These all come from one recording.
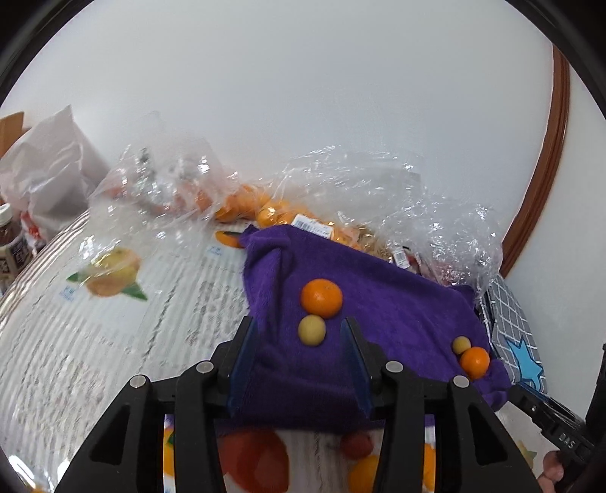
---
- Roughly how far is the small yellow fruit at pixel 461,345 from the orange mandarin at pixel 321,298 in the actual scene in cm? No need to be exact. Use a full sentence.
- Taking depth into account, the small yellow fruit at pixel 461,345 and the orange mandarin at pixel 321,298 are 21 centimetres apart.
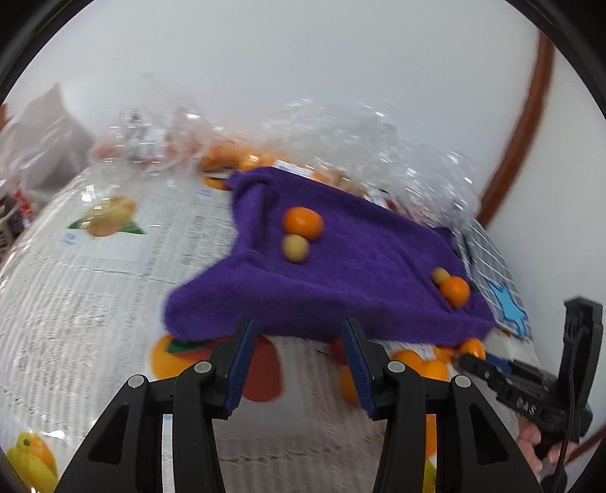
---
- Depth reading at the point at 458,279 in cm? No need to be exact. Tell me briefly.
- The camera depth at the point at 458,279 is 25 centimetres.
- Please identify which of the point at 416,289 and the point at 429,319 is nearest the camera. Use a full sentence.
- Comparing the point at 416,289 with the point at 429,319, the nearer to the camera is the point at 429,319.
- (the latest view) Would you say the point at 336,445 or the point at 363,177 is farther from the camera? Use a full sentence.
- In terms of distance to the camera, between the point at 336,445 and the point at 363,177 the larger belongs to the point at 363,177.
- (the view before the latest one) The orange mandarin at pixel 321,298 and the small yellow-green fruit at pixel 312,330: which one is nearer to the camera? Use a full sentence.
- From the camera's viewpoint, the closer of the orange mandarin at pixel 321,298 and the small yellow-green fruit at pixel 312,330 is the small yellow-green fruit.
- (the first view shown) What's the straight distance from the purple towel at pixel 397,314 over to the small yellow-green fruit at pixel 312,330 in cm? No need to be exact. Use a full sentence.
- The purple towel at pixel 397,314 and the small yellow-green fruit at pixel 312,330 sit about 15 centimetres from each other.
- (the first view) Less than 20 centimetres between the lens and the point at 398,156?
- No.
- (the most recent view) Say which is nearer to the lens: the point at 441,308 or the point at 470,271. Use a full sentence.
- Depth-wise, of the point at 441,308 and the point at 470,271, the nearer is the point at 441,308.
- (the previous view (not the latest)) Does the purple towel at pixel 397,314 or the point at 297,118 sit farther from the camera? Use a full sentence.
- Comparing the purple towel at pixel 397,314 with the point at 297,118, the object at greater depth is the point at 297,118.
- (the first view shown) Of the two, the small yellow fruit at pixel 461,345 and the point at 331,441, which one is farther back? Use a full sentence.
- In terms of distance to the camera, between the small yellow fruit at pixel 461,345 and the point at 331,441 the larger belongs to the small yellow fruit at pixel 461,345.
